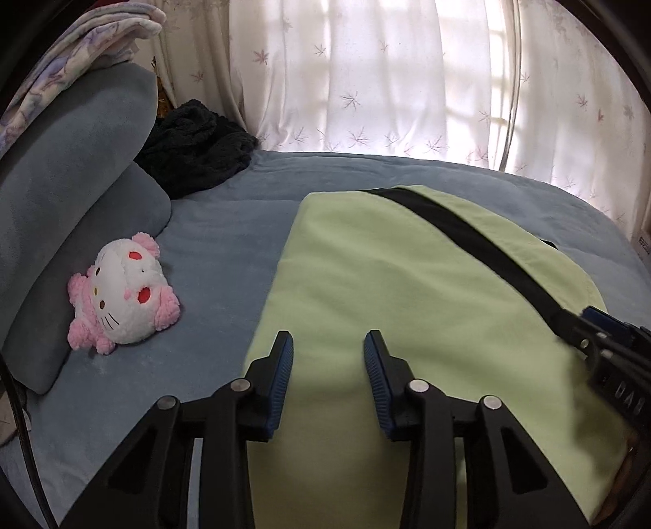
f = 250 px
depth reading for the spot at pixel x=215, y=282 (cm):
35
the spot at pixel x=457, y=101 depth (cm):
58
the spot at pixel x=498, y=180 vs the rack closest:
rack not found
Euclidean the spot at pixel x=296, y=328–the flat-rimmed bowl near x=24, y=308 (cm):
flat-rimmed bowl not found
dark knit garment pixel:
x=195, y=151
